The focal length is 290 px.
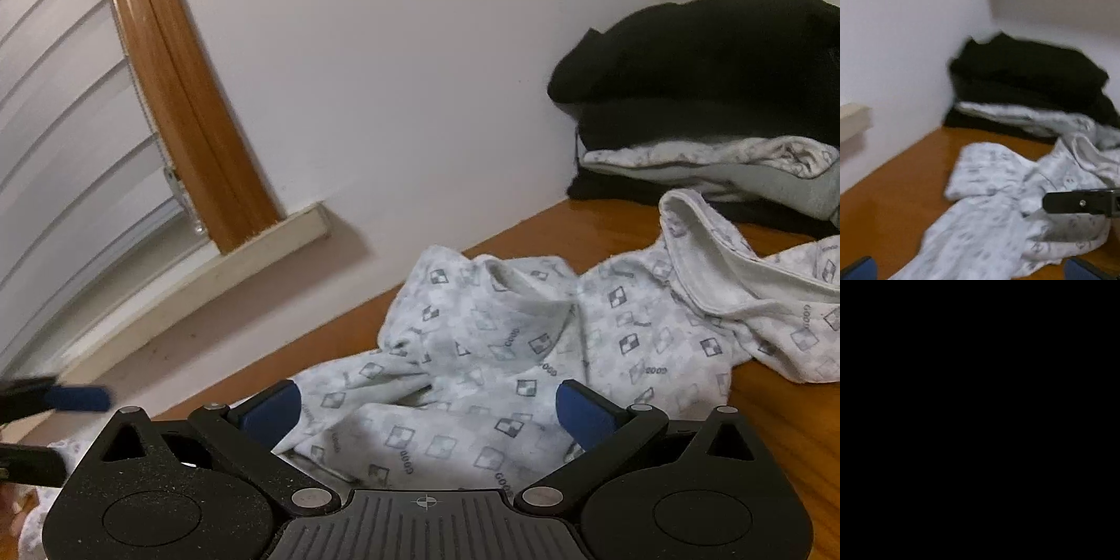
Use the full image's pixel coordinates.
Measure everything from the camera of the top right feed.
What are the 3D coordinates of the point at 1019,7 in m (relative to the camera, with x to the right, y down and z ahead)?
(0.112, -0.386, 0.773)

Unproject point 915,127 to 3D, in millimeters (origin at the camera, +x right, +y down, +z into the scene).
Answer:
(-116, -24, 520)

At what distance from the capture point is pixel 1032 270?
0.838ft

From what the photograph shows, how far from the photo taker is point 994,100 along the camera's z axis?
1.896ft

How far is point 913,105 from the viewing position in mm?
502

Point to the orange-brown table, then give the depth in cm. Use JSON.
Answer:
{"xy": [872, 211], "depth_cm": 33.0}

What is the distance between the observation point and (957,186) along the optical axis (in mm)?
338

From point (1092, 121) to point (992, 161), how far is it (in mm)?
284

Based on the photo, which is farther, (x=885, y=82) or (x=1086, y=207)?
(x=885, y=82)

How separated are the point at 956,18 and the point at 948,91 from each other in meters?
0.164

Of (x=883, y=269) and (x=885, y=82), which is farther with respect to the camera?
(x=885, y=82)

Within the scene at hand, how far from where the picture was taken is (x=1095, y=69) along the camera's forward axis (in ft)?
1.784

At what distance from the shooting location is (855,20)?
33.2 centimetres

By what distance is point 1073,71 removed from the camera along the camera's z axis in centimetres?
54.4

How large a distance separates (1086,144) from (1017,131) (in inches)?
6.60

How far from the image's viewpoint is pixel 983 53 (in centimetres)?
60.6

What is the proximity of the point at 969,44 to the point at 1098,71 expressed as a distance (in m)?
0.289

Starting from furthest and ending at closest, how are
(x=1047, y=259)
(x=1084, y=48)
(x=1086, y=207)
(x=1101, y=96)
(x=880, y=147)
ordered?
(x=1084, y=48), (x=1101, y=96), (x=880, y=147), (x=1047, y=259), (x=1086, y=207)
